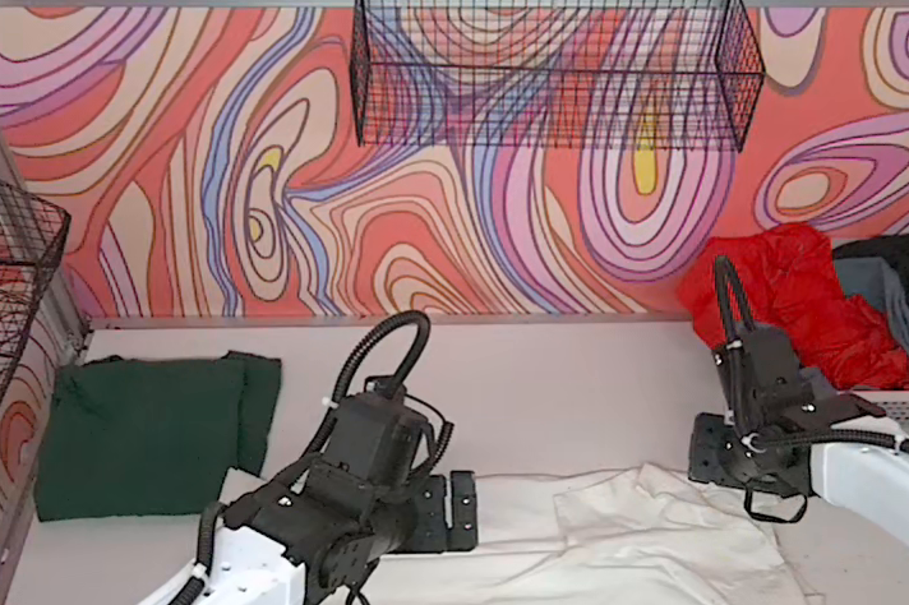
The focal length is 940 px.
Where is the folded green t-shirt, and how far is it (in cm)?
(107, 447), 108.7 cm
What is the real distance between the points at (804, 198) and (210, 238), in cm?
74.8
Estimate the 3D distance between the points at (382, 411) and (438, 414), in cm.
11.2
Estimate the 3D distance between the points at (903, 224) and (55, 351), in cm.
112.4
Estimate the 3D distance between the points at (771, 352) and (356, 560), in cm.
38.6
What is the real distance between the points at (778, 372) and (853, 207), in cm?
51.3
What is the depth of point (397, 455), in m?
0.670
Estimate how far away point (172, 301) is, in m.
1.263
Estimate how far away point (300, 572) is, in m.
0.573
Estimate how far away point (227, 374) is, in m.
1.150
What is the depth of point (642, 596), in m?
0.959
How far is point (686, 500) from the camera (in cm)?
101.7
